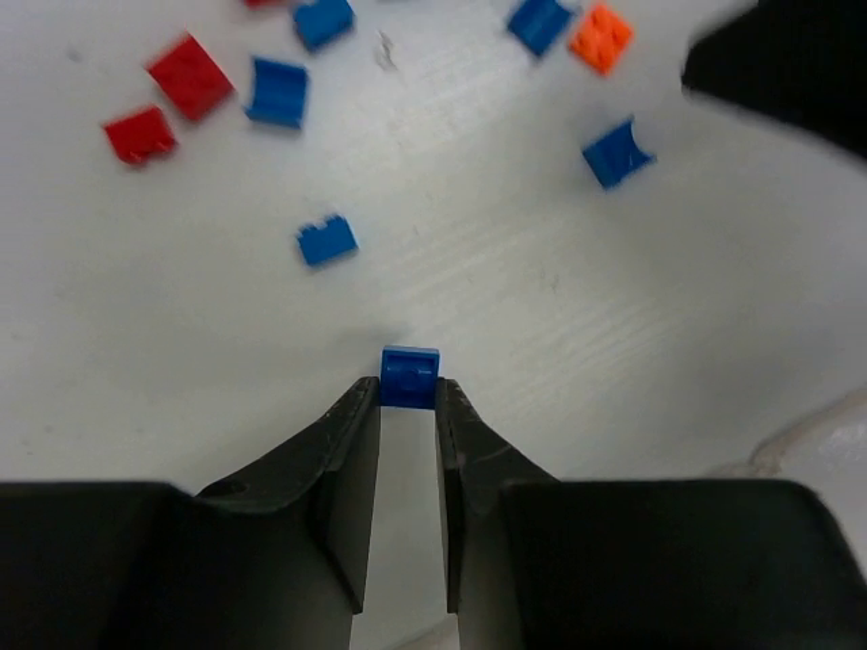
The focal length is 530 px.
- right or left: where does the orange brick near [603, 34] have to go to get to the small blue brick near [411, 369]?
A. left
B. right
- A
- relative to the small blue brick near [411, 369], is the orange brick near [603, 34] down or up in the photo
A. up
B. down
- A
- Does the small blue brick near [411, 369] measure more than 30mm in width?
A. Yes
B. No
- B
